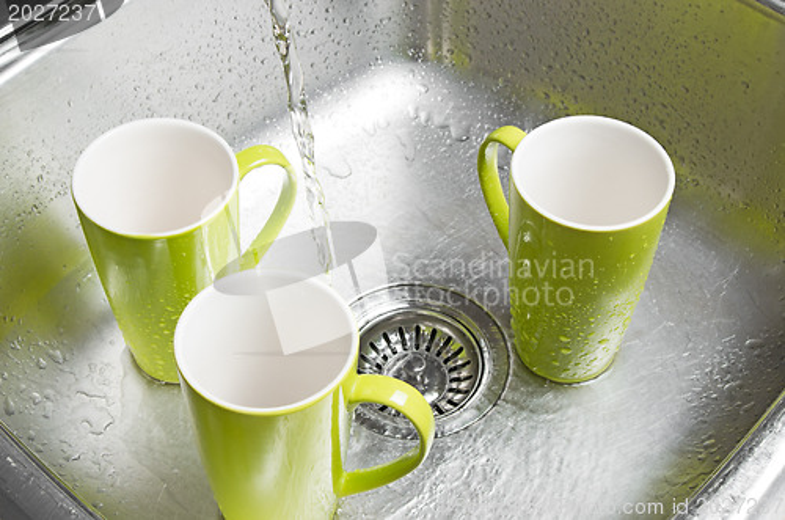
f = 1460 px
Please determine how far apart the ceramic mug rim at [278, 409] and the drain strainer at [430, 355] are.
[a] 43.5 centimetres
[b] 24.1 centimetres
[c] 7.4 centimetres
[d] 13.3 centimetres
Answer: [b] 24.1 centimetres
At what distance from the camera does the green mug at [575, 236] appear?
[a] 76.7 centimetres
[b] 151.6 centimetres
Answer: [a] 76.7 centimetres
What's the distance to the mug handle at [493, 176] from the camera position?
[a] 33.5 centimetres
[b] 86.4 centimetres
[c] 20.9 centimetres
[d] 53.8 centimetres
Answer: [b] 86.4 centimetres
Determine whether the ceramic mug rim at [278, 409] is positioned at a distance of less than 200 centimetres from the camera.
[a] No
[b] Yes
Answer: [b] Yes
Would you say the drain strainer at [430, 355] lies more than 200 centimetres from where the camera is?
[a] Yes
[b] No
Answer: [b] No
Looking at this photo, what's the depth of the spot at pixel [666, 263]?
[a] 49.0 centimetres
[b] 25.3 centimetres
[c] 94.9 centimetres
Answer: [c] 94.9 centimetres
